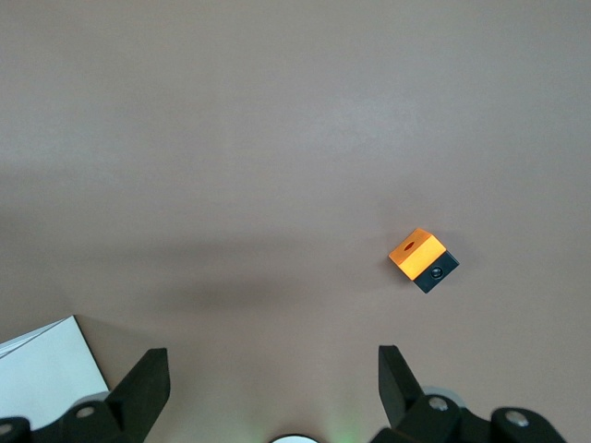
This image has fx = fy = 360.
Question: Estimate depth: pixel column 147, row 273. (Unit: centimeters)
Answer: about 65.1 cm

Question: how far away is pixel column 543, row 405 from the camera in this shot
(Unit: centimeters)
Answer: about 66.7 cm

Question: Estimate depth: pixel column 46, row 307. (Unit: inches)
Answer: about 26.2 in

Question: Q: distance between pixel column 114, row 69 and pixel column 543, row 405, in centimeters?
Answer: about 98.2 cm

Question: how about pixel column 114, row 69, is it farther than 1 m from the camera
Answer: no

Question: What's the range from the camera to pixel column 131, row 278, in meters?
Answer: about 0.653 m

